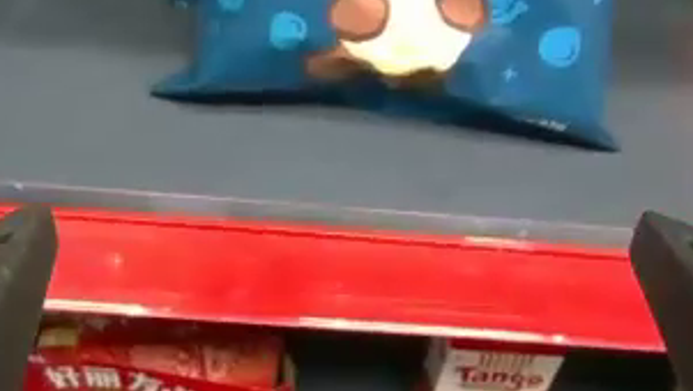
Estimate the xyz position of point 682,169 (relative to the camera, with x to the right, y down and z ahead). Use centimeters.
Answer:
(14.9, -1.1, 34.7)

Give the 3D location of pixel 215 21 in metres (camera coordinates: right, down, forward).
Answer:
(-0.057, -0.074, 0.328)

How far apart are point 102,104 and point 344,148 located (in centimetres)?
11.2

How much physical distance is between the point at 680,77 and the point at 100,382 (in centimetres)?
46.9

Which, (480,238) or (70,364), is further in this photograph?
(70,364)

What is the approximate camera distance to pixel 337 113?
1.140 ft

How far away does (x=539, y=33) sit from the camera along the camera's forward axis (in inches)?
12.57

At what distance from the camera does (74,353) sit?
580 millimetres

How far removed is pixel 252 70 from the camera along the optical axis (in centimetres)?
32.5

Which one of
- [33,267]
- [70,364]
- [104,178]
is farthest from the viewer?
[70,364]

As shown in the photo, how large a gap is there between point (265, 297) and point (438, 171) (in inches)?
3.53

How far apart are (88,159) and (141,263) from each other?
49mm

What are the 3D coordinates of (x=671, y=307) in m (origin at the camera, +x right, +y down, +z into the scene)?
(0.048, 0.017, 0.115)

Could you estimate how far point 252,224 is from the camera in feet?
0.958

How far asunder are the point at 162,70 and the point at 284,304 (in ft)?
0.458

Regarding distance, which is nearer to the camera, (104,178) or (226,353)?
(104,178)

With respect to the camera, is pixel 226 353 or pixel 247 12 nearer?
pixel 247 12

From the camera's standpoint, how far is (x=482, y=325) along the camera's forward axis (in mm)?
308

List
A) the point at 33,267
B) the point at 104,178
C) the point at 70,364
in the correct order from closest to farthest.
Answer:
the point at 33,267 < the point at 104,178 < the point at 70,364

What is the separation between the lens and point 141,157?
1.007ft

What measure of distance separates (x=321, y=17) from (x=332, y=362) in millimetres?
490

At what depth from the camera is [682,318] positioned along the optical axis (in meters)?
0.111

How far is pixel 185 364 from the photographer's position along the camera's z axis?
595mm
